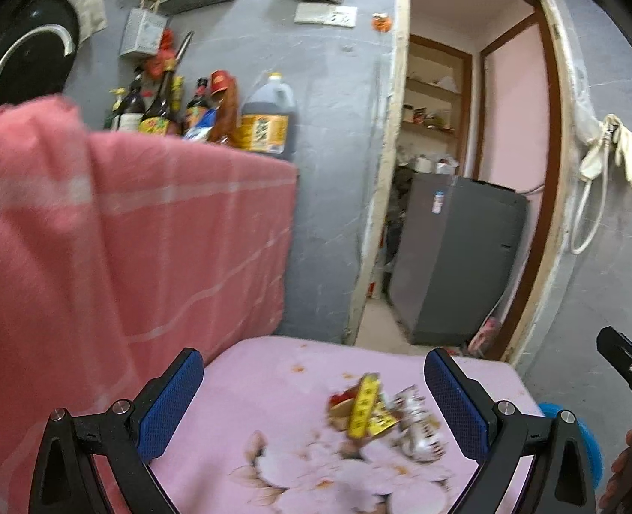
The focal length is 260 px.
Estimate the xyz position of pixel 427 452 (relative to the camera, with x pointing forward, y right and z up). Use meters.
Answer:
(0.172, 0.102, -0.174)

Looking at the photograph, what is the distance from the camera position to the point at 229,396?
0.23 meters

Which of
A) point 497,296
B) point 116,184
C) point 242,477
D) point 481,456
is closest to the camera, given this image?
point 481,456

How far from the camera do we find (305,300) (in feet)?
2.55

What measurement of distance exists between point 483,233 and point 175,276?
48.69 inches

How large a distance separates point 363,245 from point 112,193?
2.206 ft

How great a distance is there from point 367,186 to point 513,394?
58.6cm

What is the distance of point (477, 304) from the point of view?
3.737 ft

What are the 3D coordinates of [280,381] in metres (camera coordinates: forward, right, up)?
(0.265, -0.039, -0.136)

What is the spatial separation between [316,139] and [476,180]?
773 millimetres

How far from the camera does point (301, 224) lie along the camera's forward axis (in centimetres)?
71.1

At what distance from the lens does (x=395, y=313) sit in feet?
4.88

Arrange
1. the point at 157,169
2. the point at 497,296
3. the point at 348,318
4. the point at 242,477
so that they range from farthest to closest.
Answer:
the point at 497,296 > the point at 348,318 > the point at 242,477 > the point at 157,169

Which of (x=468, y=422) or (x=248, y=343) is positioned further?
(x=248, y=343)

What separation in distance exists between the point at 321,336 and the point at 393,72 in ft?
2.72

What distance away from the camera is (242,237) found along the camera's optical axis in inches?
12.34

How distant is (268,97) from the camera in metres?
0.56

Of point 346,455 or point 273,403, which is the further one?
point 273,403

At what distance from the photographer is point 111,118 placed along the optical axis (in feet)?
1.50

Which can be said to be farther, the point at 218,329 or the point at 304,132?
the point at 304,132

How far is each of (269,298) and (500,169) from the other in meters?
1.61

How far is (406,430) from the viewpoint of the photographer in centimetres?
20.4

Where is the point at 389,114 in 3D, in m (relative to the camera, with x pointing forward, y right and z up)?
(0.616, 0.197, 0.387)
